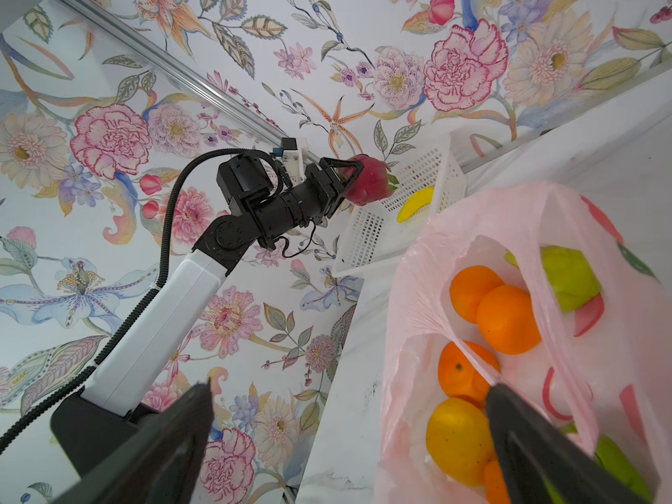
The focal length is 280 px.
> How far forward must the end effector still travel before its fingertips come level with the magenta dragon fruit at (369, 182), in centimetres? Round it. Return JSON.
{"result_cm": 44}
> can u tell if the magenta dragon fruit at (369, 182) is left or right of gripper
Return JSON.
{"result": "right"}
